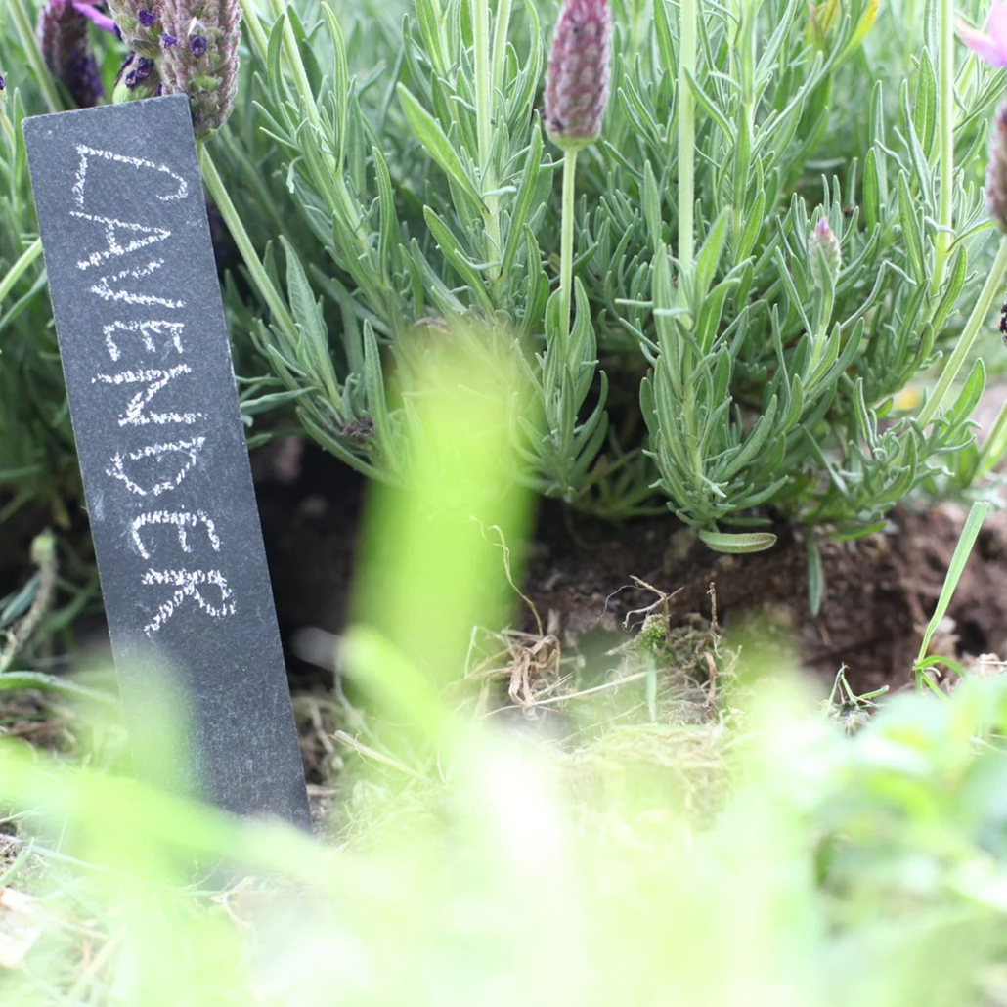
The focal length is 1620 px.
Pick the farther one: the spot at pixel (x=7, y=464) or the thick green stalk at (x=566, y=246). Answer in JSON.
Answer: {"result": "spot at pixel (x=7, y=464)"}
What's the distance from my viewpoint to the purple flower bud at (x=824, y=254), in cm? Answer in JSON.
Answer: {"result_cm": 33.7}
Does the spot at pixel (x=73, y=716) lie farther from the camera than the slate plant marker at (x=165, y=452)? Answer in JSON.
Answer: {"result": true}
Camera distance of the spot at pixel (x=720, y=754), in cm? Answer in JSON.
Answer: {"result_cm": 32.1}
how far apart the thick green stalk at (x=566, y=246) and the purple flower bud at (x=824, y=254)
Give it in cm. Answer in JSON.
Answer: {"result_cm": 5.4}
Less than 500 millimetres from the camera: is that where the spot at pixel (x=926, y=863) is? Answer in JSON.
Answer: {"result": true}
